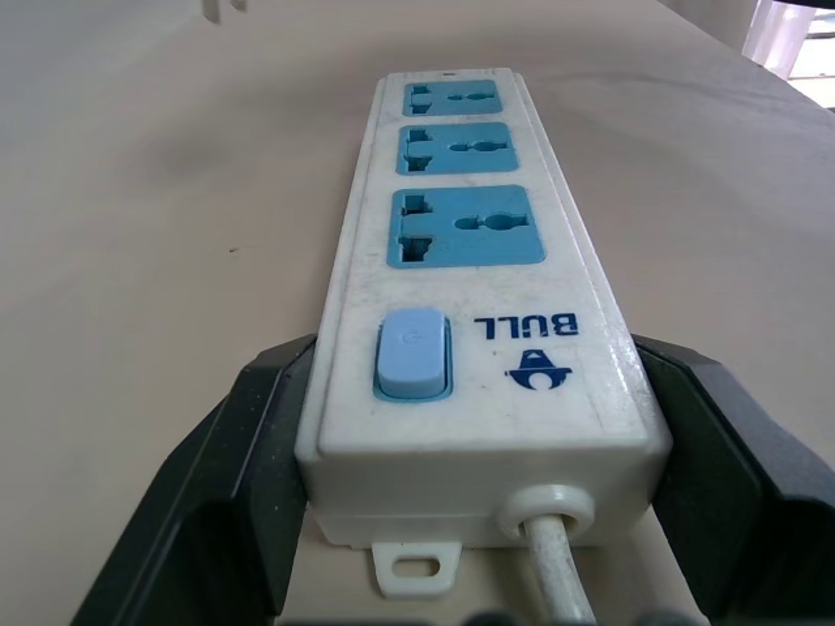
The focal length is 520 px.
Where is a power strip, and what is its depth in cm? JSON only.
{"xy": [479, 403], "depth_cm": 8.0}
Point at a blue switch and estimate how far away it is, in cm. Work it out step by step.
Position in the image: (412, 355)
Edges: (377, 354), (448, 354)
Span in pixels = 448 − 377 = 71 px
Actual span ≈ 1.1 cm
Depth = focal length × actual span ÷ span in pixels = 520 × 1.1 ÷ 71 = 8.1 cm
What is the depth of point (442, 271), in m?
0.11
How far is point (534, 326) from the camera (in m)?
0.09
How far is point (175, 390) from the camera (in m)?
0.13
